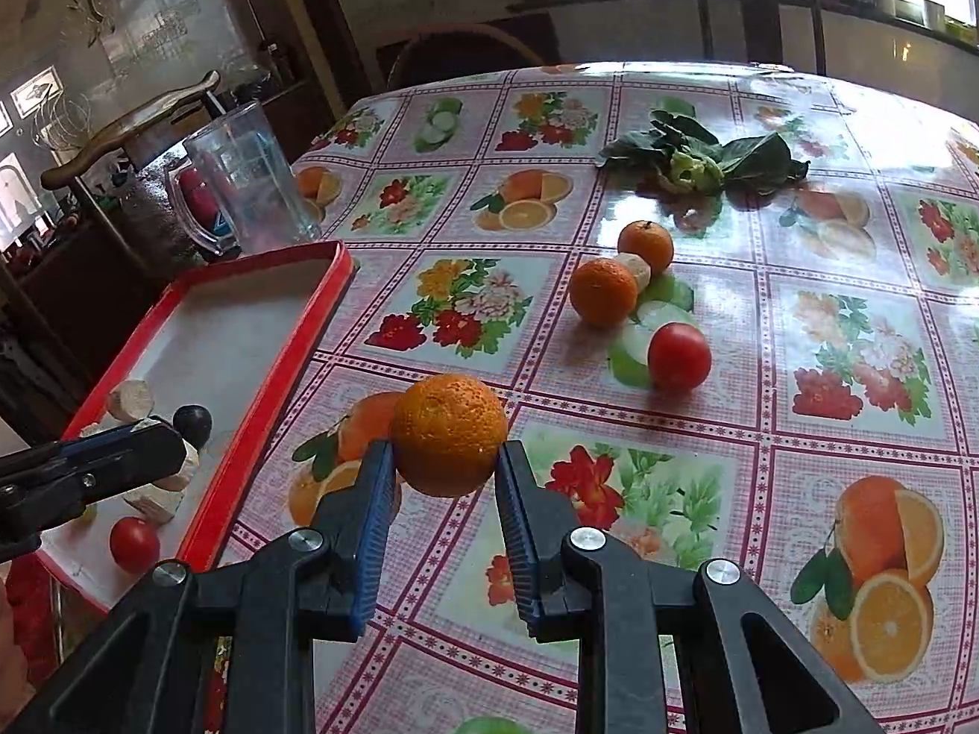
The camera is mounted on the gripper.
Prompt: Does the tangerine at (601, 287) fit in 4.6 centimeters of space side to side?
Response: yes

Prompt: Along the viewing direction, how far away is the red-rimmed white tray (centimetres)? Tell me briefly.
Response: Its depth is about 34.1 centimeters.

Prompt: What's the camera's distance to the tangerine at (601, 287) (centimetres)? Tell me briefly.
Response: It's 22.1 centimeters away.

